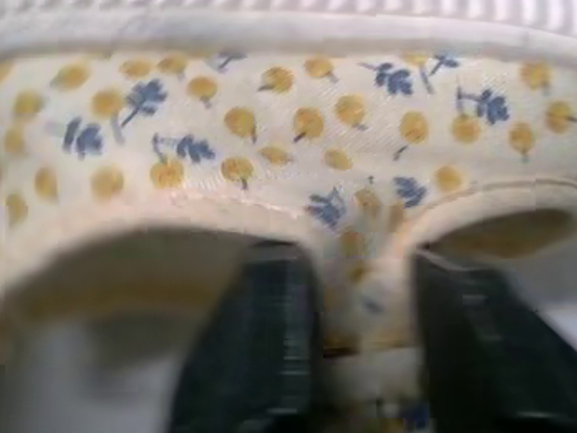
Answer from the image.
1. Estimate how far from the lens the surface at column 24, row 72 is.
Around 10.3 centimetres
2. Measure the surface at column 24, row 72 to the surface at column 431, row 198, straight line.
Around 6.7 centimetres
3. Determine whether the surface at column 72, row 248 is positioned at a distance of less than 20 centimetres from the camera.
Yes
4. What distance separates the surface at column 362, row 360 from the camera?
Around 10.4 centimetres
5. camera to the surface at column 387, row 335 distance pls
Around 10.8 centimetres
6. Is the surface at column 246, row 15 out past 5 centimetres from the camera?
Yes
